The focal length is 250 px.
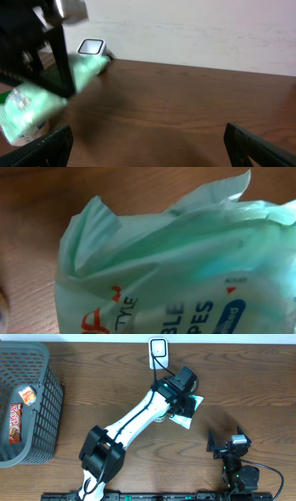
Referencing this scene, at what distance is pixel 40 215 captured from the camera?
0.641 ft

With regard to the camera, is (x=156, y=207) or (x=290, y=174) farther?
(x=290, y=174)

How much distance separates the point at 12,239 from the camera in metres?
0.191

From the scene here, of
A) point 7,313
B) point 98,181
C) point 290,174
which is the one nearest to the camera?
point 7,313

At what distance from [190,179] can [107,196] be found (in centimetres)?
7.5

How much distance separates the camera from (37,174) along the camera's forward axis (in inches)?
7.57

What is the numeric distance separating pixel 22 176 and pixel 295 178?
0.258 m

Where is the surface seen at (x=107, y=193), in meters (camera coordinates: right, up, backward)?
(-0.032, 0.044, -0.208)

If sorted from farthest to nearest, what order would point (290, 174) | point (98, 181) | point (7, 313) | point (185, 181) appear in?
1. point (290, 174)
2. point (185, 181)
3. point (98, 181)
4. point (7, 313)

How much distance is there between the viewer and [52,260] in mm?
200

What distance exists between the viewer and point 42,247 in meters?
0.197

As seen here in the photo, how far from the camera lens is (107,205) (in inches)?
8.21

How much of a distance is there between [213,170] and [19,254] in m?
0.177

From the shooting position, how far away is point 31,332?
20.0 cm

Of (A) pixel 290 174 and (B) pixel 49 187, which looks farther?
(A) pixel 290 174

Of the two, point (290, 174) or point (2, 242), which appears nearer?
point (2, 242)

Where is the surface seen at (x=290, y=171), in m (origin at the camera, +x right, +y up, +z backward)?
(0.150, 0.083, -0.260)

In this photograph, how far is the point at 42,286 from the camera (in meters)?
0.200

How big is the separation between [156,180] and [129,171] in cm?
2.4

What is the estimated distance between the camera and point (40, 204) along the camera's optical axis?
7.66 inches

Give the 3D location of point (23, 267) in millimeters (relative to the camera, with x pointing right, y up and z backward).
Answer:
(-92, -13, -195)

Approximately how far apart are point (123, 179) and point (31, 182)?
0.067 metres

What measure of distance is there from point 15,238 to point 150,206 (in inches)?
4.12
